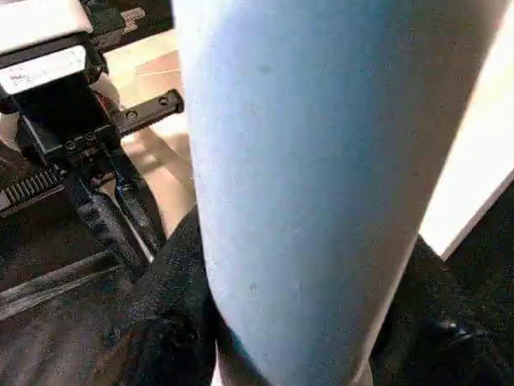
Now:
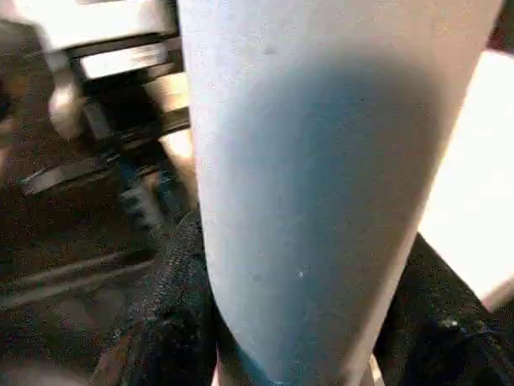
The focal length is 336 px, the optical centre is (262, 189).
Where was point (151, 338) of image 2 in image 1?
on the gripper
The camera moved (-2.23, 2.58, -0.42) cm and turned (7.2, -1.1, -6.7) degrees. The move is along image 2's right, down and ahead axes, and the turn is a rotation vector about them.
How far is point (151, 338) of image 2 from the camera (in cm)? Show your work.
Match in image 1: it moves with the camera, so can't triangulate
Depth by eye: about 5.7 cm
